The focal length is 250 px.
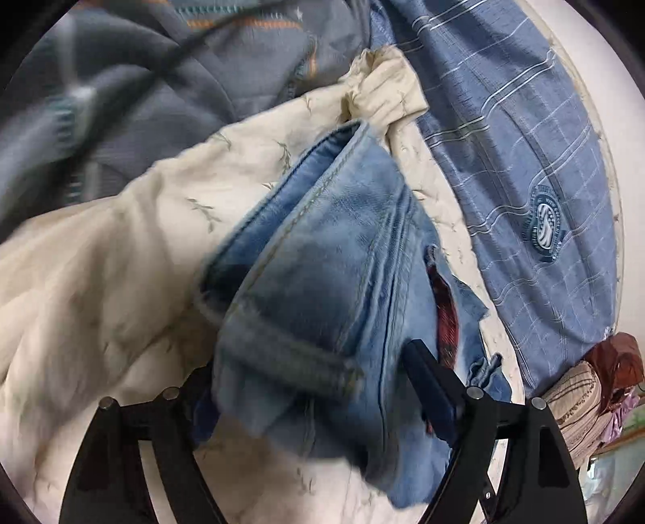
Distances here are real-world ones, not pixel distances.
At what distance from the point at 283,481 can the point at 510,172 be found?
434 millimetres

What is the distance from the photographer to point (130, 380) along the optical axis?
74mm

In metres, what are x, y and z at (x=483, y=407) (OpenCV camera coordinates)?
(0.052, 0.042, 0.059)

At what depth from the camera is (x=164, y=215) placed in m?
0.091

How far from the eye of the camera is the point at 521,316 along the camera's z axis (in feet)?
1.300

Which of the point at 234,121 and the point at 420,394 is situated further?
the point at 234,121

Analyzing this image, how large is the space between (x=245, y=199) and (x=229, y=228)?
0.021m

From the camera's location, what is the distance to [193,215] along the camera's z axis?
0.102 m

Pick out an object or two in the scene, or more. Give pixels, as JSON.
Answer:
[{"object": "jeans", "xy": [330, 282]}]

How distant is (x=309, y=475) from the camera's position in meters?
0.109

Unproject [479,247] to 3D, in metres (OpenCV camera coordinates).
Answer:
(0.266, -0.050, 0.354)

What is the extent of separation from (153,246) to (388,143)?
0.241 metres

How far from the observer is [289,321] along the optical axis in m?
0.079

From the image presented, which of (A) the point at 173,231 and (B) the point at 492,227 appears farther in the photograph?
(B) the point at 492,227

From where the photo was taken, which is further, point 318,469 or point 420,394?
point 318,469

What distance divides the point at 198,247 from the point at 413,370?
0.107 metres

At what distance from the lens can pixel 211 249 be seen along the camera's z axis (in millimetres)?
104

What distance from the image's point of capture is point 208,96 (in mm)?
94
